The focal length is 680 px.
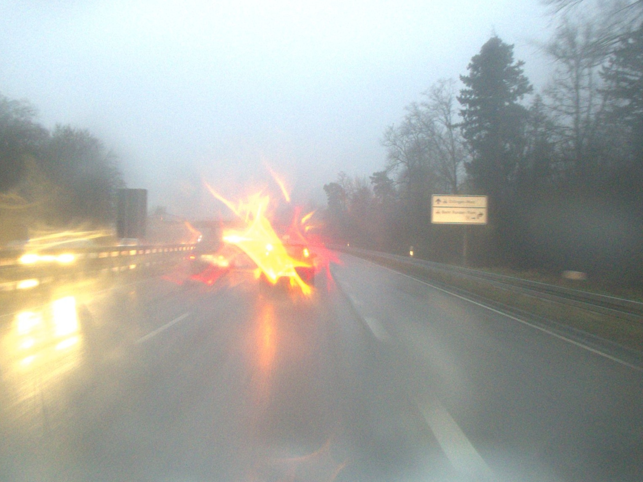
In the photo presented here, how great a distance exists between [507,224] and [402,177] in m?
7.11

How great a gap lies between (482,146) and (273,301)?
2741cm

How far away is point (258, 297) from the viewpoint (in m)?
18.9

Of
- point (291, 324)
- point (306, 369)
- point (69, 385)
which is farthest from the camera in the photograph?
point (291, 324)

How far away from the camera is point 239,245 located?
92.4 ft

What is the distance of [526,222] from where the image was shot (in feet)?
140

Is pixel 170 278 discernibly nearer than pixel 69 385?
No

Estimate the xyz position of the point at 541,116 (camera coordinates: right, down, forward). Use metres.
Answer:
(13.42, -7.25, 41.71)

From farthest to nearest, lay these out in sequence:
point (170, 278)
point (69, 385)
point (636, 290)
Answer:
point (170, 278), point (636, 290), point (69, 385)

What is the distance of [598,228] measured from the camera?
41.4 metres

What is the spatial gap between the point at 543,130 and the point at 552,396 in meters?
37.5

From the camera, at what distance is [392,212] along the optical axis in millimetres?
43567

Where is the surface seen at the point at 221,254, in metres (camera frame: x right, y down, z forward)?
(-4.10, 0.53, 28.08)

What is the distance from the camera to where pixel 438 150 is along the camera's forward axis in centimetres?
4304

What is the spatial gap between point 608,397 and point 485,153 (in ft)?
122

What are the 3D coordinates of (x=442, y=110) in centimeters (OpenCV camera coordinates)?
(755, -781, 4268)

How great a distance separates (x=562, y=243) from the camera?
1687 inches

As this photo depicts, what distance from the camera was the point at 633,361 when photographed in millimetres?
9595

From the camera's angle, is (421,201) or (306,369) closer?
(306,369)

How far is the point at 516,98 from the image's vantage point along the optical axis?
41.9 metres

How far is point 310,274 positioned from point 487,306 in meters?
26.1

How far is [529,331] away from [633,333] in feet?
104

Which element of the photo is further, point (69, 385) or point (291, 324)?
point (291, 324)
